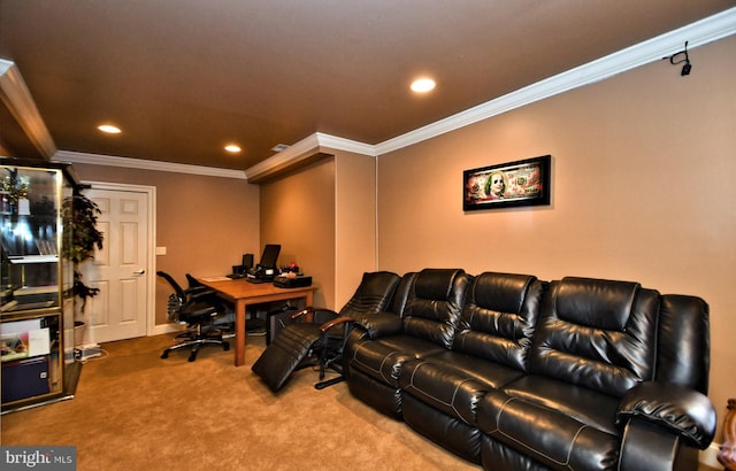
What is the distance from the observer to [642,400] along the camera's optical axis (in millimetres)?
1456

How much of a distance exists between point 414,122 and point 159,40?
215 centimetres

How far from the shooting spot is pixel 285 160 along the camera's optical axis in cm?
425

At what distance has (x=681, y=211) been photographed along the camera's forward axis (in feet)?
6.39

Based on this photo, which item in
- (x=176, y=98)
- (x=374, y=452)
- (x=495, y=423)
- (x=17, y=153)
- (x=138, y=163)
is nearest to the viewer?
(x=495, y=423)

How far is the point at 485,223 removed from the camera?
2959mm

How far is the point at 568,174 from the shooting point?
2.43 metres

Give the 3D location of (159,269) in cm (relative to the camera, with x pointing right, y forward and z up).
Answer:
(-299, 478, -49)

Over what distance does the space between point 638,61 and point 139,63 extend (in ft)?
10.3

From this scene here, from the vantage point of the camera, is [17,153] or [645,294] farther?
[17,153]

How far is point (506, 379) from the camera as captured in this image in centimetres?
203

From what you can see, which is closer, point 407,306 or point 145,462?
point 145,462

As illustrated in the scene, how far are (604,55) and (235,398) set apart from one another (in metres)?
3.70

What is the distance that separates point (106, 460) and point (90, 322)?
120 inches

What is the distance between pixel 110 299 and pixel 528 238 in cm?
512

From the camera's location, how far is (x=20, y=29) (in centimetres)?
179

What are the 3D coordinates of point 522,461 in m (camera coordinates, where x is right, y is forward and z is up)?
(0.77, 1.67, -1.13)

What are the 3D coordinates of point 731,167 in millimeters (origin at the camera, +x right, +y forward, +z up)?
(1950, 1786, 367)

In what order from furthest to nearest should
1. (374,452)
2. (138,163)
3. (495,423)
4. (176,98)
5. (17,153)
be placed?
1. (138,163)
2. (17,153)
3. (176,98)
4. (374,452)
5. (495,423)

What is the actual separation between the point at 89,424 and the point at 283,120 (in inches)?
112

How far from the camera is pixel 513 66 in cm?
223

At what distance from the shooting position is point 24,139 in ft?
10.1

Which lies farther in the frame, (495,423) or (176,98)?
(176,98)
